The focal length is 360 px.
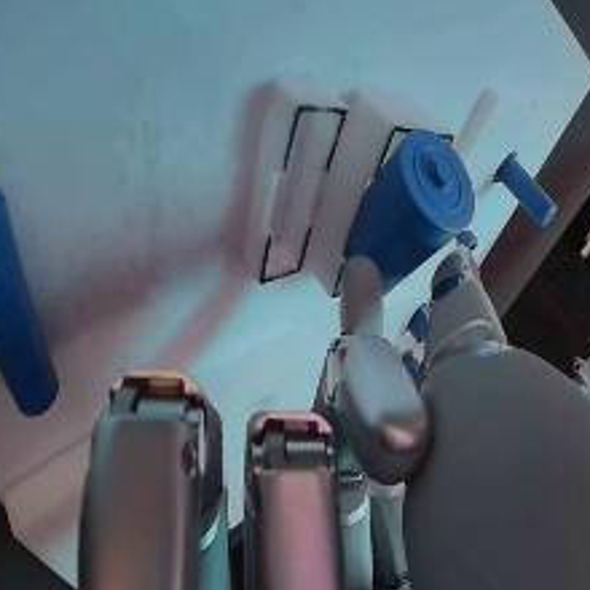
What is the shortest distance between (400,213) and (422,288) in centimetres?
16.2

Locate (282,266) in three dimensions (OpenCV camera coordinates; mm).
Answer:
(-5, -8, 136)

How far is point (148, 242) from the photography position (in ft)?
0.358

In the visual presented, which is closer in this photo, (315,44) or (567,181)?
(315,44)

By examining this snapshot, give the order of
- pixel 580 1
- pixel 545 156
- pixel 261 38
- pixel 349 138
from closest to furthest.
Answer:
pixel 261 38 → pixel 349 138 → pixel 580 1 → pixel 545 156

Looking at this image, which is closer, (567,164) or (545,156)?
(545,156)

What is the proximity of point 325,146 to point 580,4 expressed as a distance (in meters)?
0.179

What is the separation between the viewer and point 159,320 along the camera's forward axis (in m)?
0.130

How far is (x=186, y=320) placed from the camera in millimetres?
138

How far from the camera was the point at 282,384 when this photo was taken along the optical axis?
21.4 cm

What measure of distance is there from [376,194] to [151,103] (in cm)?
7.0

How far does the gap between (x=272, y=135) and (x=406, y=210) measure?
0.143 ft

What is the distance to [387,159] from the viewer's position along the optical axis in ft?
0.384

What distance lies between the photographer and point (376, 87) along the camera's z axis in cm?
12.2

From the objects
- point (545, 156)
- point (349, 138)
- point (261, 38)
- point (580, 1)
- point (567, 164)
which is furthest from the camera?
point (567, 164)

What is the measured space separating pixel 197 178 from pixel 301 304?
85mm

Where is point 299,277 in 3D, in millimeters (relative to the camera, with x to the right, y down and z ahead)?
(2, -6, 166)

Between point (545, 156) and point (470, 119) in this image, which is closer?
point (470, 119)

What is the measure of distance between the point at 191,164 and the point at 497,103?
0.510 feet

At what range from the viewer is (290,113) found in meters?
0.099

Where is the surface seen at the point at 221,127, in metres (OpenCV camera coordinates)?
(-0.022, -0.037, 0.102)

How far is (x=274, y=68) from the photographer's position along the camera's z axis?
9.9 cm

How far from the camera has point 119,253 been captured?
10.5cm
